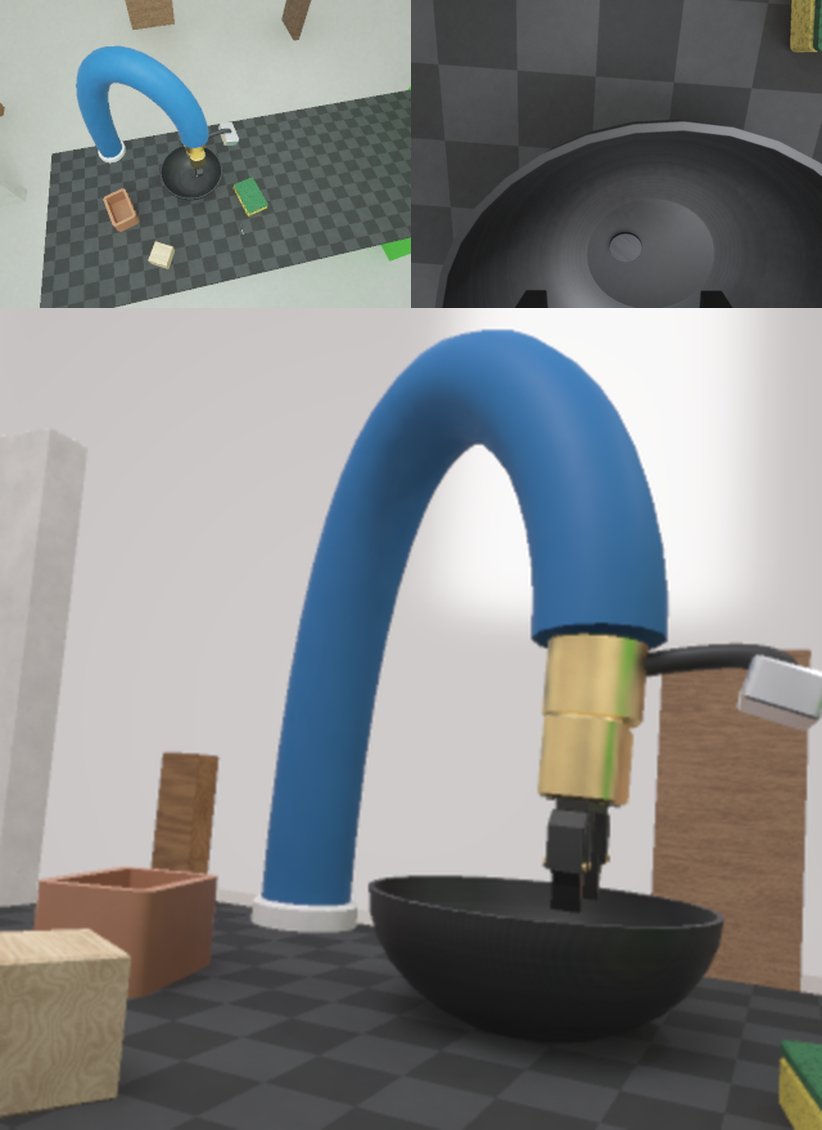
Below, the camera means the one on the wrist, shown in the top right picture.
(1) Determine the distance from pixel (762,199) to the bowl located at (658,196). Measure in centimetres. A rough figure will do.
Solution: ~5 centimetres
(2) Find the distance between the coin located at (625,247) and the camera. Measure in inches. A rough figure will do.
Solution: I'd estimate 7 inches.
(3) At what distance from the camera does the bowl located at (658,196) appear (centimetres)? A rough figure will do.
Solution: I'd say 18 centimetres.
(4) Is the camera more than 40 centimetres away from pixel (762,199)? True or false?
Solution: False.
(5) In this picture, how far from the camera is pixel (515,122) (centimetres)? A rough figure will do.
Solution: Close to 17 centimetres.
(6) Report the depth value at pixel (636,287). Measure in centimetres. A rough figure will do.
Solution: Estimated at 20 centimetres.
